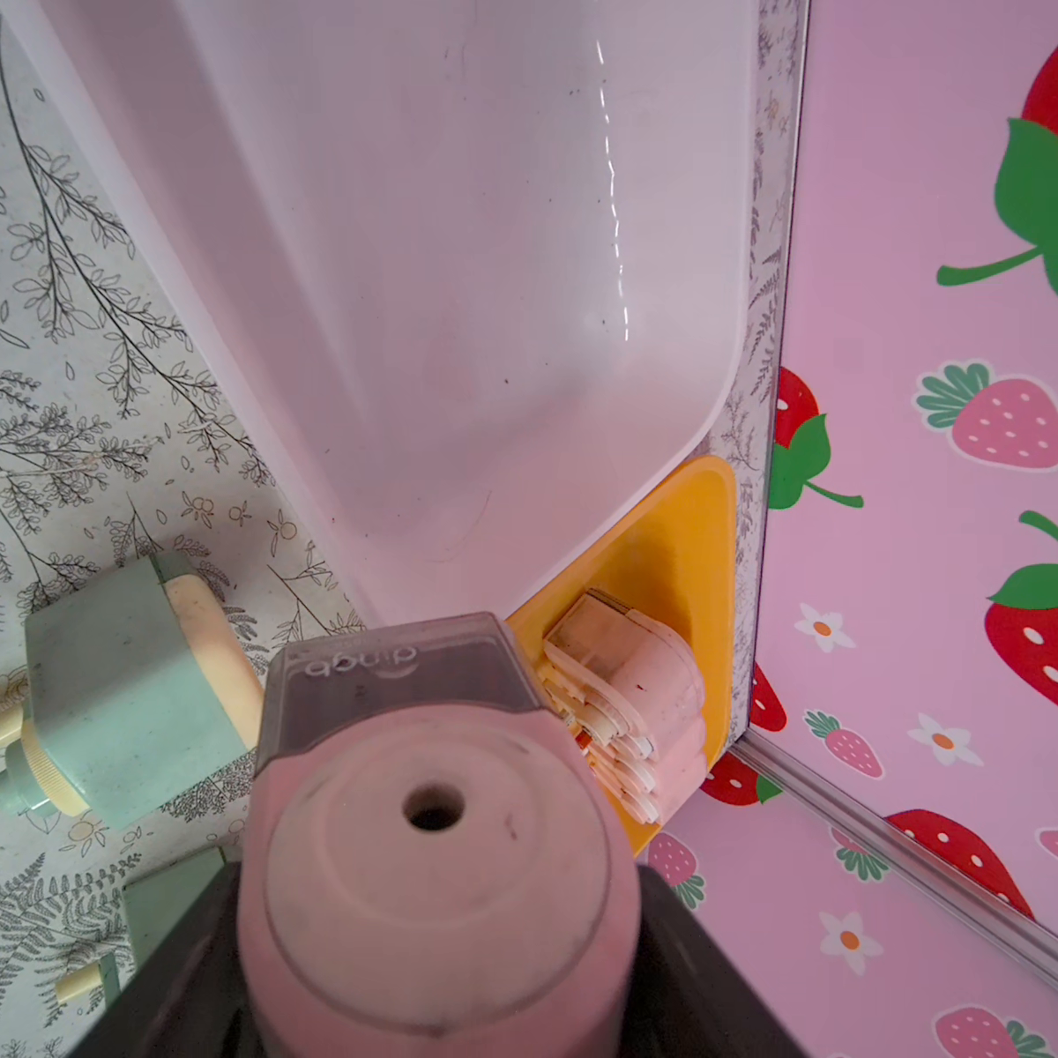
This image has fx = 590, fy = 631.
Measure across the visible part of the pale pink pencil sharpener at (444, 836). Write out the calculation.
Real size ≈ 5.0 cm
Edge pixels: (246, 836), (623, 836)
Size in pixels = 623 − 246 = 377 px
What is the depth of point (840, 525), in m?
0.562
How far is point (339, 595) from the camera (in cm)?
31.9
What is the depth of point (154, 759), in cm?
20.0
